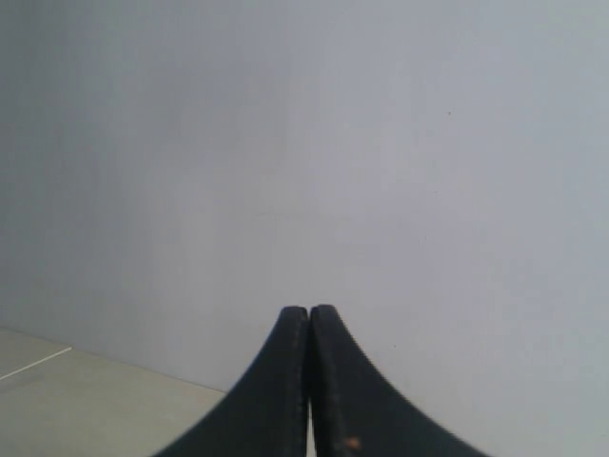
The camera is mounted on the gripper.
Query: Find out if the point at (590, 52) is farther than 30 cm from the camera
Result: yes
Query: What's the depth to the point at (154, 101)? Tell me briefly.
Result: Roughly 88.3 cm from the viewpoint.
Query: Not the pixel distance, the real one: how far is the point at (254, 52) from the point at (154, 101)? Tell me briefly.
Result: About 22.9 cm.
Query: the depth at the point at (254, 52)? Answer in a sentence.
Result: It's 78.1 cm away.
